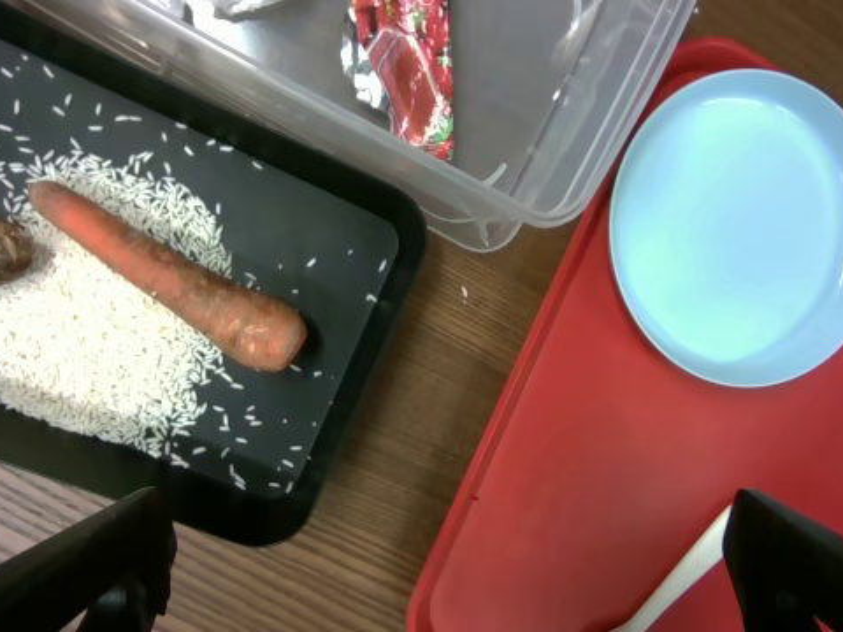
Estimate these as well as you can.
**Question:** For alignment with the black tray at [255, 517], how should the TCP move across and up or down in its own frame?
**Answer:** left: 0.102 m, down: 0.150 m

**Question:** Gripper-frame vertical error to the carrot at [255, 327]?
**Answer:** down: 0.049 m

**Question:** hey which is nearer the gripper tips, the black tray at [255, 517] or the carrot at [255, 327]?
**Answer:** the carrot

